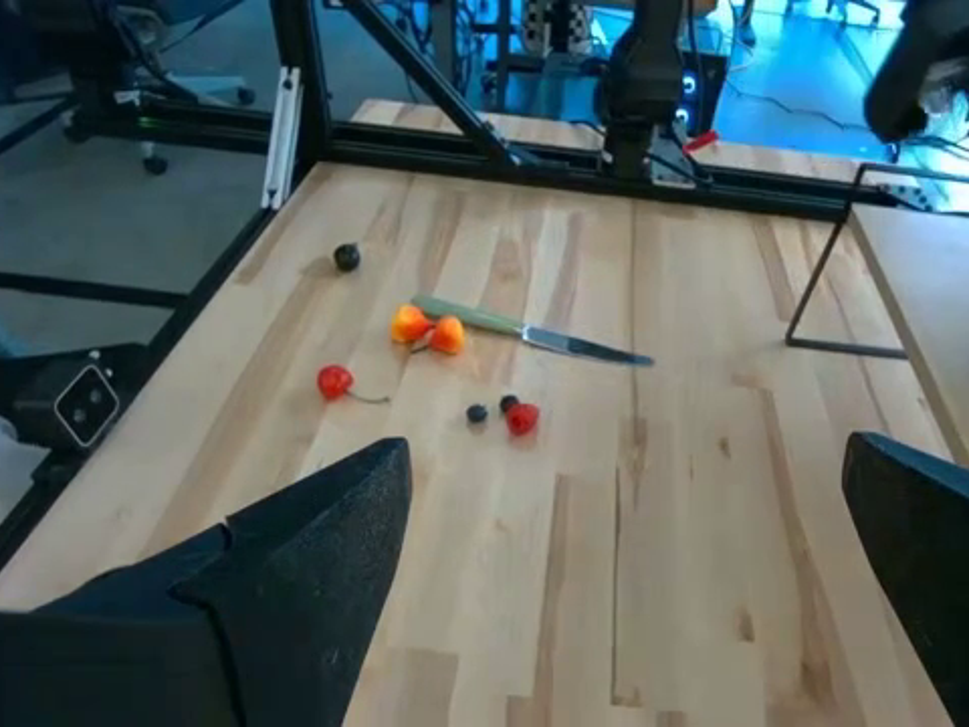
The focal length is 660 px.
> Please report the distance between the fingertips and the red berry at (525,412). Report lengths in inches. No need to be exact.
15 inches
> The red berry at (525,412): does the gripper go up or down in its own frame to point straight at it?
down
